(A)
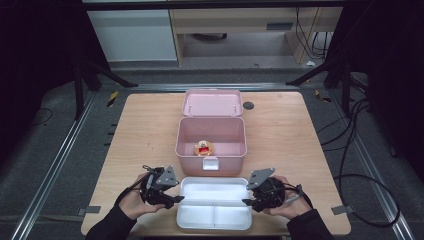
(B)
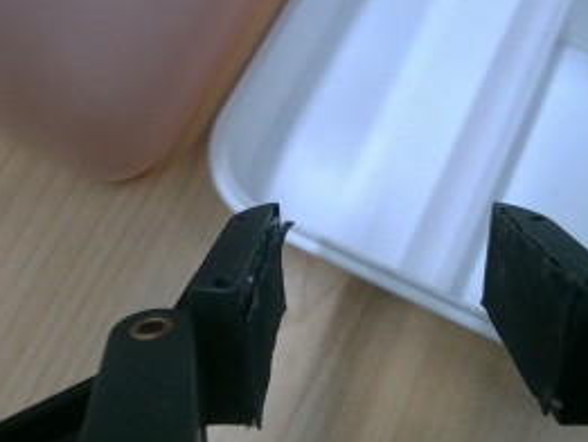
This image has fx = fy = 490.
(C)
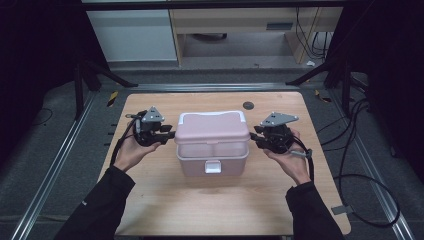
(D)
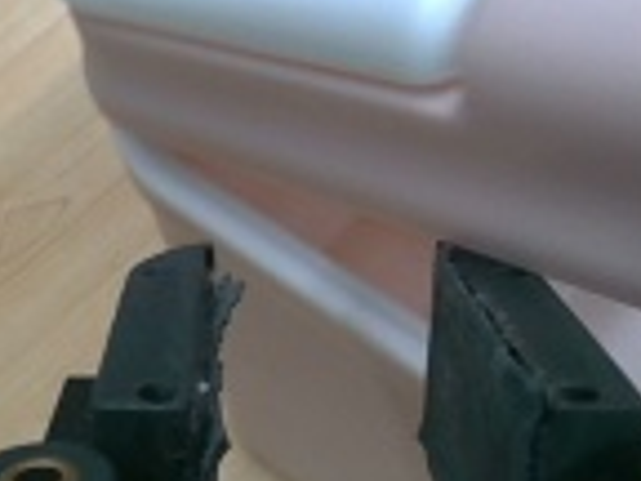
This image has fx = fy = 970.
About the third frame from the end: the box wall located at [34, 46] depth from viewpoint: 4.6 inches.
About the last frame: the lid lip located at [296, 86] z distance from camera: 4.3 inches.
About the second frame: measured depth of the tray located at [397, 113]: 6.7 inches.
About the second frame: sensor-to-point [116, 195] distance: 7.0 inches.
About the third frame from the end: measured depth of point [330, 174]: 6.6 inches.
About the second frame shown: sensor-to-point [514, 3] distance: 6.9 inches.
